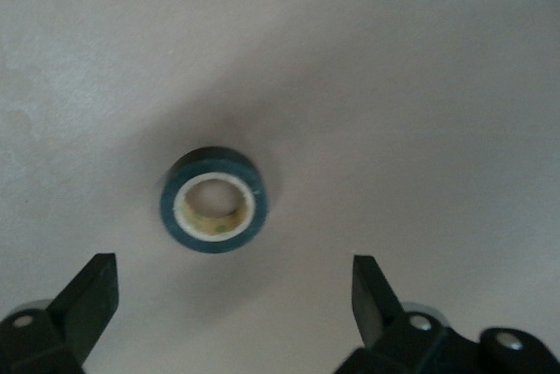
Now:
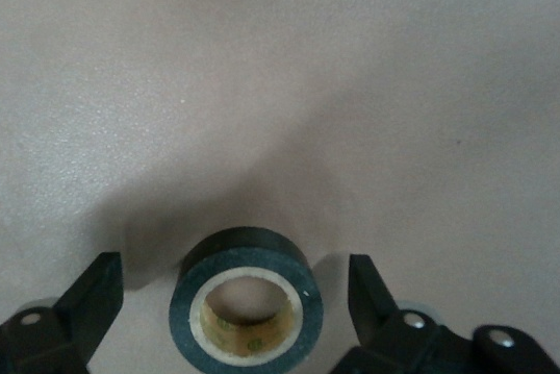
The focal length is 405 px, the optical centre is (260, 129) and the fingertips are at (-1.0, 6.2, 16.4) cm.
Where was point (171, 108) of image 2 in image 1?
[162, 57]
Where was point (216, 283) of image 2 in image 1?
[193, 183]
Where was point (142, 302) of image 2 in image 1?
[139, 197]
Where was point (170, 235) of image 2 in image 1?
[160, 151]
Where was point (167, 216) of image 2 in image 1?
[158, 136]
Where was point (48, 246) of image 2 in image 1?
[68, 157]
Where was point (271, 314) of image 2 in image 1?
[231, 205]
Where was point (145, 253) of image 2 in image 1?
[141, 163]
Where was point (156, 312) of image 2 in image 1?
[149, 203]
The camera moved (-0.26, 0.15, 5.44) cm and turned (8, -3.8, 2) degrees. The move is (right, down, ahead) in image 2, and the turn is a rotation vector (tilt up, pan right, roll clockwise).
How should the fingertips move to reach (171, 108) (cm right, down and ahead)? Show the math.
In image 1: (162, 57)
Lens distortion: small
With the camera's turn undone = (162, 57) rotated by (-8, 3.8, -2) degrees = (190, 118)
Shift in x = 190 − 171 = 19 px
Pixels from centre = 190 − 260 = -70 px
Depth = (focal length × move right − pixels from centre × move ahead) ÷ shift = (405 × (-0.26) − (-70) × 5.44) ÷ 19 = (-105.3 − (-380.8)) ÷ 19 = 275.5 ÷ 19 = 14.5 cm
Right of the camera = (x − centre x) × depth ÷ focal length = (171 − 260) × 14.5 ÷ 405 = -3.2 cm
Down from the camera = (y − centre y) × depth ÷ focal length = (108 − 129) × 14.5 ÷ 405 = -0.8 cm
Offset = (right, down, depth) − fingertips = (-3.2, -0.8, 14.5) − (-1.0, 6.2, 16.4) = (-2.2, -7.0, -1.9) cm
Between the fingers? no
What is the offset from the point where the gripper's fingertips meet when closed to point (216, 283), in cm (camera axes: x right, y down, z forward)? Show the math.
In image 1: (193, 183)
Lens distortion: small
With the camera's turn undone = (193, 183) rotated by (-8, 3.8, -2) degrees = (222, 243)
Shift in y = 243 − 283 = -40 px
Pixels from centre = 243 − 129 = 114 px
Depth = (focal length × move down − pixels from centre × move ahead) ÷ shift = (405 × 0.15 − 114 × 5.44) ÷ (-40) = (60.75 − 620.16) ÷ (-40) = -559.41 ÷ (-40) = 14.0 cm
Right of the camera = (x − centre x) × depth ÷ focal length = (216 − 260) × 14.0 ÷ 405 = -1.5 cm
Down from the camera = (y − centre y) × depth ÷ focal length = (283 − 129) × 14.0 ÷ 405 = 5.3 cm
Offset = (right, down, depth) − fingertips = (-1.5, 5.3, 14.0) − (-1.0, 6.2, 16.4) = (-0.5, -0.9, -2.4) cm
Between the fingers? maybe
